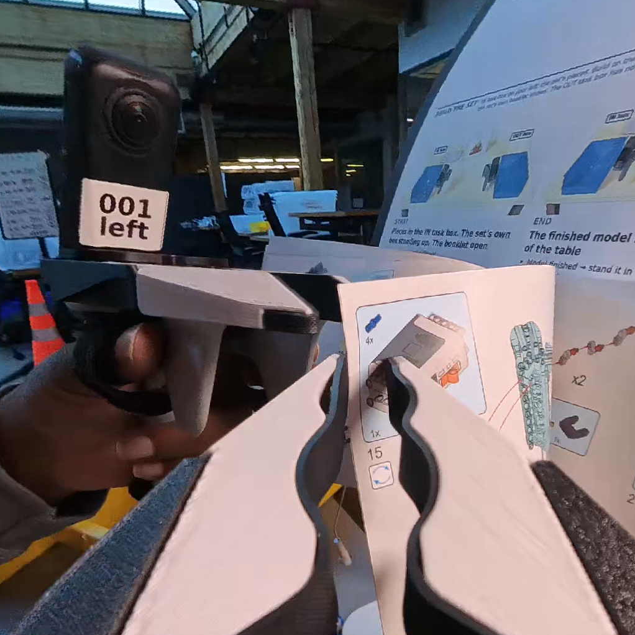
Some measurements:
Is the spot at [495, 433] more in the foreground than the spot at [228, 373]? Answer in JSON. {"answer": true}
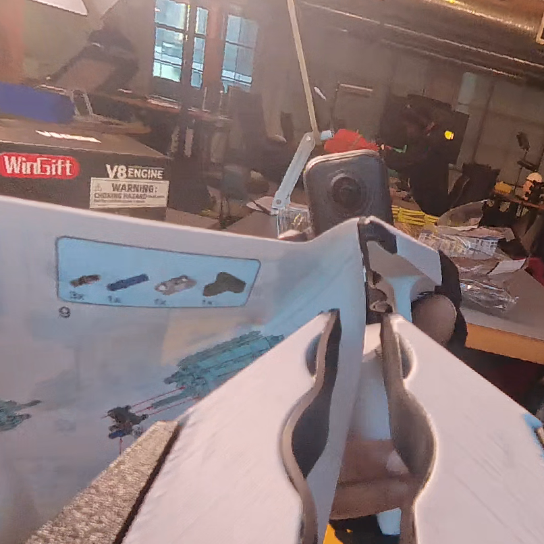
Is the spot at [132, 117] more in the foreground than the spot at [442, 524]? Answer in JSON. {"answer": false}
